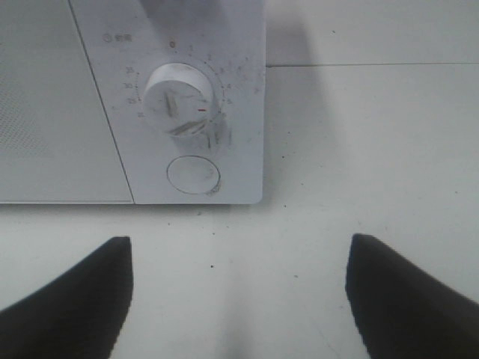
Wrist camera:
To bring the fingertips to the dial, the gripper must move 30 mm left, 35 mm up and 94 mm forward.
Looking down the gripper's axis, the fingertips are behind the microwave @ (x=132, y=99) by 116 mm.
In its own frame, the gripper should go toward the microwave by 59 mm left and 31 mm up.
